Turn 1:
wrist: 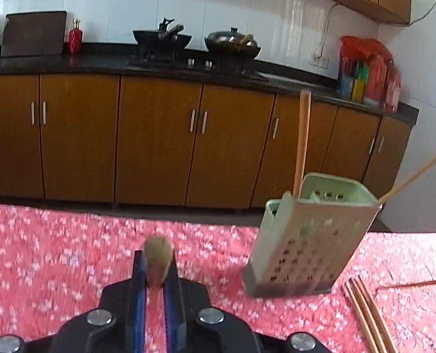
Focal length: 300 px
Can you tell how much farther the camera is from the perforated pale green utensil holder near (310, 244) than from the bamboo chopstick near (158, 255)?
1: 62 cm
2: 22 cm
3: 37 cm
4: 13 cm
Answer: 2
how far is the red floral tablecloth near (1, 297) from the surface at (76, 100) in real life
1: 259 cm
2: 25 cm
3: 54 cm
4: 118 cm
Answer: 4
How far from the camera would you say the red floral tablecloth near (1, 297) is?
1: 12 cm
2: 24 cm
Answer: 2
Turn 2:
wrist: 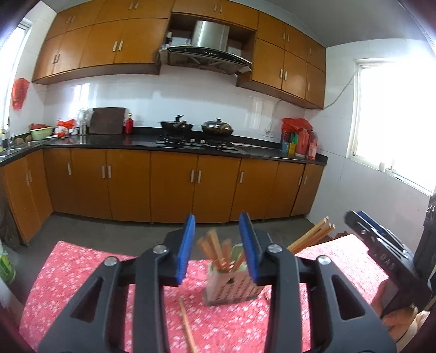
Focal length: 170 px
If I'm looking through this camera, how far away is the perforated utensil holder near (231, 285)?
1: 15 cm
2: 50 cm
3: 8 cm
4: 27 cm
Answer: 4
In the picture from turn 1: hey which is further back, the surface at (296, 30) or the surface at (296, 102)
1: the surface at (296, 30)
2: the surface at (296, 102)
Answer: 1
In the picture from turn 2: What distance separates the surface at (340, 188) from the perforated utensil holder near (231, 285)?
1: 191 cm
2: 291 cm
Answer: 1
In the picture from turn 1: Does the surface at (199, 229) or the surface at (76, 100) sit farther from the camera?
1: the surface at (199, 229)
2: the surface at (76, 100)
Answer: 2
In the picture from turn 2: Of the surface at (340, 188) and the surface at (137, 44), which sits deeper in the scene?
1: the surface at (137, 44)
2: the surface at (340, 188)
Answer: 2
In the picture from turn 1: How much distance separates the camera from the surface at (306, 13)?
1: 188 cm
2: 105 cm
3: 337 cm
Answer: 1
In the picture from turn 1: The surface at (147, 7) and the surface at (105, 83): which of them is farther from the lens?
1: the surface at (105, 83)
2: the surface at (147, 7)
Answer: 2
